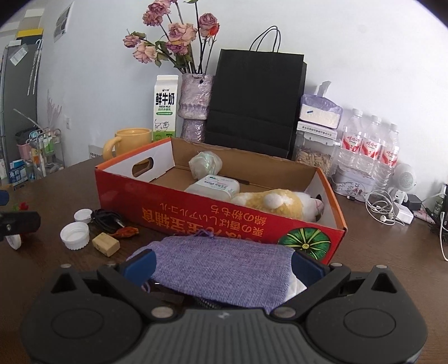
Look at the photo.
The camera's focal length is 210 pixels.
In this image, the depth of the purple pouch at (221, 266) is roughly 171mm.
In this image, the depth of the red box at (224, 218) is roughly 219mm.
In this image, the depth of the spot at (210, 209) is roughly 218mm.
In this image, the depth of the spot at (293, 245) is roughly 212mm.
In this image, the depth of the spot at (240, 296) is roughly 135mm.
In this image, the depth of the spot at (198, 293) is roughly 143mm.
